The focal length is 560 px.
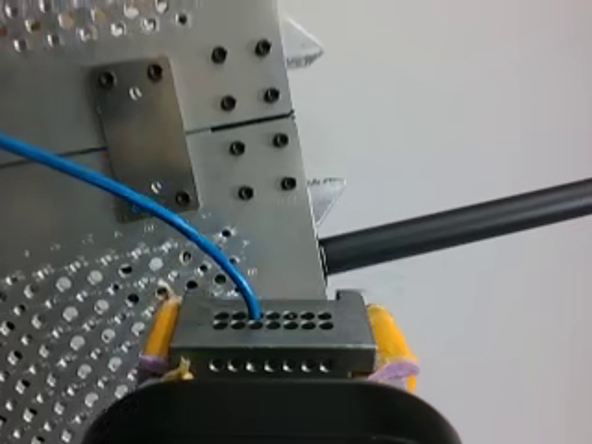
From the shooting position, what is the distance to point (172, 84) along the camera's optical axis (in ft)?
1.175

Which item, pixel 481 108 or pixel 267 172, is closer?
pixel 267 172

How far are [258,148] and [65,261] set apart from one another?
147 millimetres

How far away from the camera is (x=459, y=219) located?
1.422ft

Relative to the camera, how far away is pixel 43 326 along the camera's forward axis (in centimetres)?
35.6

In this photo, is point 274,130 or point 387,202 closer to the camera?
point 274,130

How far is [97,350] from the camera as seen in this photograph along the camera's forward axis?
0.367 metres

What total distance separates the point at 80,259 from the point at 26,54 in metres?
0.132

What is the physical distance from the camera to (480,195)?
44.1 cm

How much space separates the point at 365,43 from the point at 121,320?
10.10 inches

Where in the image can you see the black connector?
[271, 326]

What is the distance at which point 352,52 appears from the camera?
0.400m

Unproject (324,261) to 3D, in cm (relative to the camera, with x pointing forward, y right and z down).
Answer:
(40.8, 2.1, 2.9)

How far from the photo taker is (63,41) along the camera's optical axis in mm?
346

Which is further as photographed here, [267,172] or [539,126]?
[539,126]

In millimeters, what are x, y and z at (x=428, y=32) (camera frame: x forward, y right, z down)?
(410, 94, -136)

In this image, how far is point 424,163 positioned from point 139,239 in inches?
8.49

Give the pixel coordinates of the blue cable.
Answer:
(102, 182)

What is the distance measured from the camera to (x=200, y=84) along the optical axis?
36.7cm
